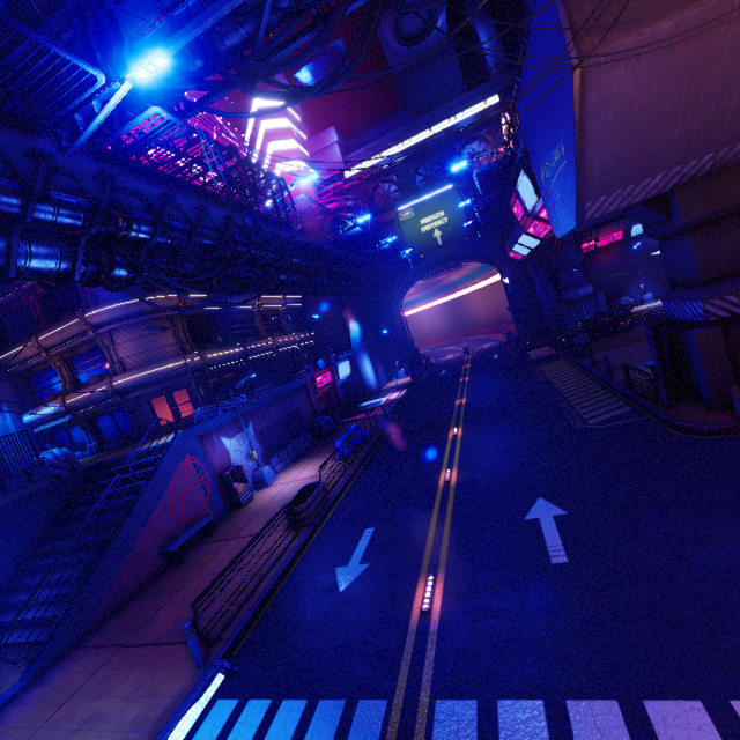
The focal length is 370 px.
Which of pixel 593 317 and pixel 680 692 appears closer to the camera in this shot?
pixel 680 692

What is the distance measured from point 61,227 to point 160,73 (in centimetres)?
476

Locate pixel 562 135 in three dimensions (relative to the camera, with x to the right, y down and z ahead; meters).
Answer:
(6.06, -7.37, 11.64)

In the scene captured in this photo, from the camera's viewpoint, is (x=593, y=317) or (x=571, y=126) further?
(x=593, y=317)

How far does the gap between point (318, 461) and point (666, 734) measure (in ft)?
60.3

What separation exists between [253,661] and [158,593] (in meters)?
6.35

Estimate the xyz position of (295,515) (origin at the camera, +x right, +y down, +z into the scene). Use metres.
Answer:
(-2.83, 5.50, 14.02)

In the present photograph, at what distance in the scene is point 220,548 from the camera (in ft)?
48.4

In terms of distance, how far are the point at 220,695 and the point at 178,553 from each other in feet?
26.2

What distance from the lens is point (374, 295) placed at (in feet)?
138

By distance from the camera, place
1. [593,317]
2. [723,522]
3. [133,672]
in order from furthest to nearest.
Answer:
[593,317] > [133,672] > [723,522]

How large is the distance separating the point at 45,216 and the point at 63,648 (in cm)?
1231

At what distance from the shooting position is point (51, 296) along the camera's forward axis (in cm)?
2620

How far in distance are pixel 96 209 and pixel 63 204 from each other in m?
0.69

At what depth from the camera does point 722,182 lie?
1170 centimetres

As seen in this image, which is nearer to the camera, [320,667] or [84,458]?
[320,667]

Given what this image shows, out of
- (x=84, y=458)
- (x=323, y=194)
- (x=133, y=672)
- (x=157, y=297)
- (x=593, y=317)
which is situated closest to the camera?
(x=133, y=672)

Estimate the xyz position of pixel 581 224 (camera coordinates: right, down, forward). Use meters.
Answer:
(7.80, -5.36, 13.67)

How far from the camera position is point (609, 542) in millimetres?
8508

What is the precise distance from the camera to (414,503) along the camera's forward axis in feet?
44.1

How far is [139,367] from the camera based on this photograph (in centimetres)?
2523

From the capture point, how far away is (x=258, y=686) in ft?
25.9

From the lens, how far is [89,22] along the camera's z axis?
9.26 metres
